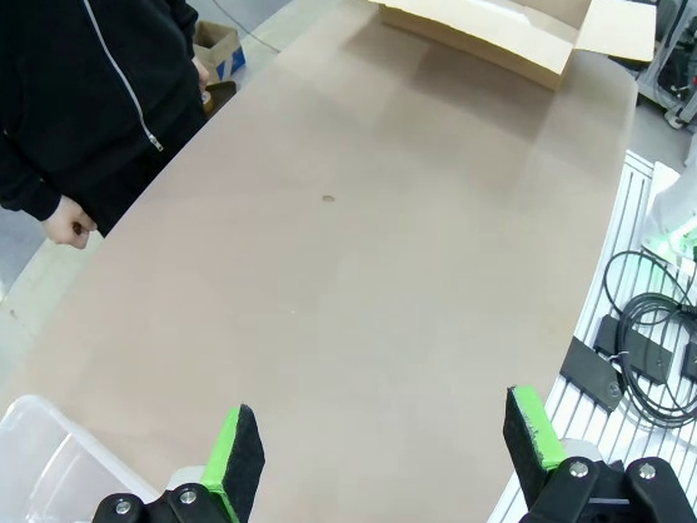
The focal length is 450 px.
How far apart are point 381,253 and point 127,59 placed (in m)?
0.463

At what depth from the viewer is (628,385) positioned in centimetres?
58.0

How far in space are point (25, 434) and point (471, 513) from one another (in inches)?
19.50

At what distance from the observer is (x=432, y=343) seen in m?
0.504

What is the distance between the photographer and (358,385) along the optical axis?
0.484m

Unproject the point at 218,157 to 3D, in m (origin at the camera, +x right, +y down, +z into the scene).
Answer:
(-0.188, -0.152, 0.626)

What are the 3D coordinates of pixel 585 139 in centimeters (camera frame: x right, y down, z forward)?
(37.7, -19.9, 64.0)

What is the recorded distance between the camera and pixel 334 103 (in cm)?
66.8

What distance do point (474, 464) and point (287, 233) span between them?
1.168 feet

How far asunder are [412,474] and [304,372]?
0.536ft

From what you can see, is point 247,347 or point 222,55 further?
point 222,55

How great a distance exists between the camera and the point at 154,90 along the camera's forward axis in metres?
0.629

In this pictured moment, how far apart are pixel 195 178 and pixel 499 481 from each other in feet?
1.805

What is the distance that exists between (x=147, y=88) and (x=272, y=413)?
51.0cm

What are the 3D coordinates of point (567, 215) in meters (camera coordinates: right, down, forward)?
(0.303, -0.066, 0.577)

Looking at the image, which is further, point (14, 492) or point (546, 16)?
point (546, 16)

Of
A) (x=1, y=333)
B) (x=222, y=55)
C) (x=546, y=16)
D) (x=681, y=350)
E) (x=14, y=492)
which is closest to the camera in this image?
(x=14, y=492)

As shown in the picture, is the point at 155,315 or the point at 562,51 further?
the point at 562,51

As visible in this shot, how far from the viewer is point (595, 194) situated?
59.4 cm

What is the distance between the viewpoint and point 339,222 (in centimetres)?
57.4

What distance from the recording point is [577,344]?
2.060ft

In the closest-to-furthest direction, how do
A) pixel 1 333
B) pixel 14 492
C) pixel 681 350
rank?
pixel 14 492 < pixel 681 350 < pixel 1 333

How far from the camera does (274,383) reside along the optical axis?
0.486 metres
